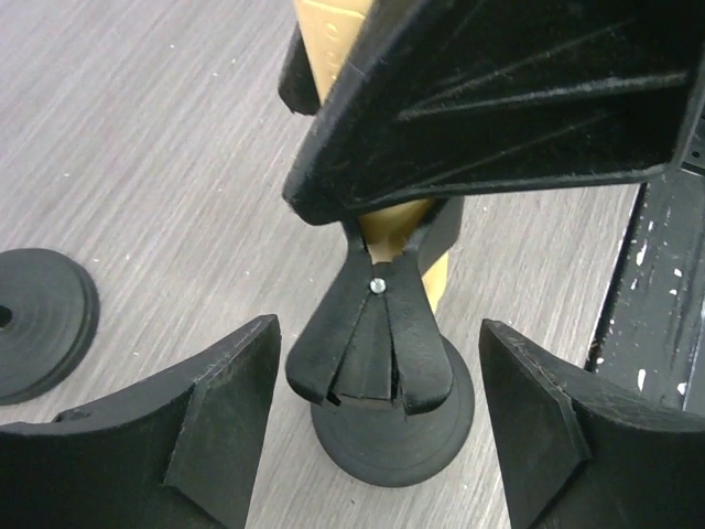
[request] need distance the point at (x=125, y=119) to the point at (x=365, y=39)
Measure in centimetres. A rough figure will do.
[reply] The distance of the point at (x=125, y=119) from the point at (x=365, y=39) is about 41 centimetres.
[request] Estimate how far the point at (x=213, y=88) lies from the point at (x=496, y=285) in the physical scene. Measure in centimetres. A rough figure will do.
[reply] The segment joining the point at (x=496, y=285) and the point at (x=213, y=88) has a length of 30 centimetres.
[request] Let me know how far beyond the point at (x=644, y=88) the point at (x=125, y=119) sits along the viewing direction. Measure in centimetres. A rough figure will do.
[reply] The point at (x=125, y=119) sits deeper in the scene than the point at (x=644, y=88), by 35 centimetres.
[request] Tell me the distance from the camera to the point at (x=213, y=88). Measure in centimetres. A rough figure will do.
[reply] The camera is separated from the point at (x=213, y=88) by 43 centimetres.
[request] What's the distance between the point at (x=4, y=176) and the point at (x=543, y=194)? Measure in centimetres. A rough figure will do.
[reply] The point at (x=4, y=176) and the point at (x=543, y=194) sit about 45 centimetres from each other.
